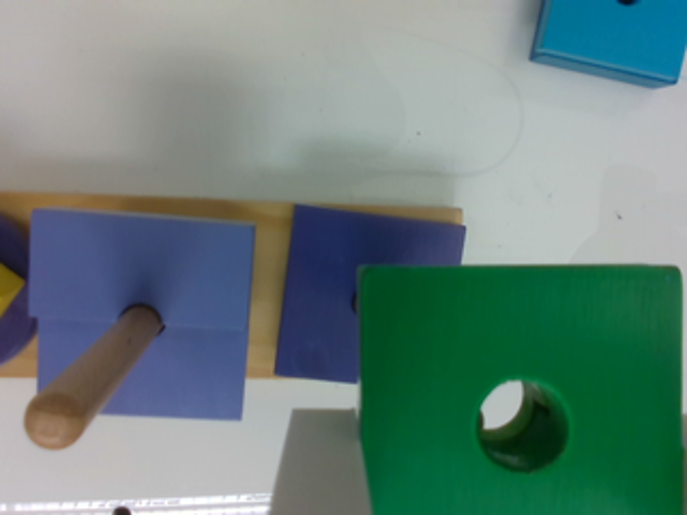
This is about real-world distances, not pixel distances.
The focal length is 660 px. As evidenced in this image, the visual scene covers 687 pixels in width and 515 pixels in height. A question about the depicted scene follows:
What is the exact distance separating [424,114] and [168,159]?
12.6cm

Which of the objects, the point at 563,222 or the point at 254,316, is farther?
the point at 563,222

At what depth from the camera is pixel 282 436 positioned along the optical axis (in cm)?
33.6

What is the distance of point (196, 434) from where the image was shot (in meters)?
0.332

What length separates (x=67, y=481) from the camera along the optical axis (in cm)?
32.9

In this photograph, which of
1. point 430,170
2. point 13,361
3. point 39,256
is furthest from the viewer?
point 430,170

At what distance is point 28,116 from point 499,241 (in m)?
0.235

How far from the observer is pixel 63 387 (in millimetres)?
153

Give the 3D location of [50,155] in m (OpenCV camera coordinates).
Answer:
(-0.138, -0.048, 0.311)

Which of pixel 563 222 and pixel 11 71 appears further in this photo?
pixel 563 222

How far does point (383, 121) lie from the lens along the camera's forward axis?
1.064 feet

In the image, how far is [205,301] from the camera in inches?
9.42

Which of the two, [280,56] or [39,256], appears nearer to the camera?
[39,256]

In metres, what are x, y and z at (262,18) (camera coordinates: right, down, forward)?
(-0.039, -0.113, 0.313)

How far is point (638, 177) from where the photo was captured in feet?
1.114

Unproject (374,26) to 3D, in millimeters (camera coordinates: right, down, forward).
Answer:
(14, -111, 319)

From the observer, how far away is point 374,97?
1.058ft

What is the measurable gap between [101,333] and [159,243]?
3.9 cm

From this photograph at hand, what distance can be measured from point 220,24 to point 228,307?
0.484ft

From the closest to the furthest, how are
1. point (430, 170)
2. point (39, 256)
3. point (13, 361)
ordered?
point (39, 256)
point (13, 361)
point (430, 170)

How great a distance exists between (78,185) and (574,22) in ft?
0.798

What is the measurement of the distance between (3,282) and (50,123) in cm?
8.4

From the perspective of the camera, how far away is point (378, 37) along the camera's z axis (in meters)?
0.319
